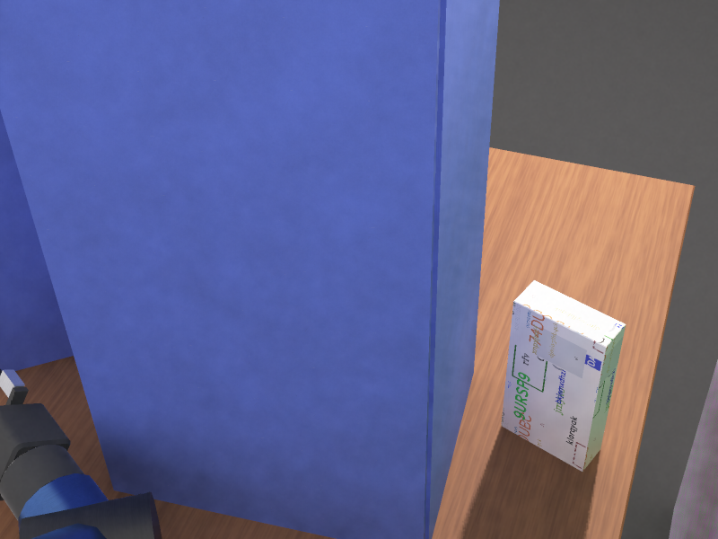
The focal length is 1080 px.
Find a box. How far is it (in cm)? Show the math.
Position in the image: (560, 374)
Edge pixels: (507, 365), (612, 387)
Apparent size = √((612 − 507)² + (387 − 365)²) = 107 px
Real size ≈ 10.1 cm
Depth = focal length × real size ÷ apparent size = 1080 × 10.1 ÷ 107 = 101.9 cm
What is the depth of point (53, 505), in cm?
90.8
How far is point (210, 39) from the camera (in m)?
0.665
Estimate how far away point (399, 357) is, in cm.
81.5
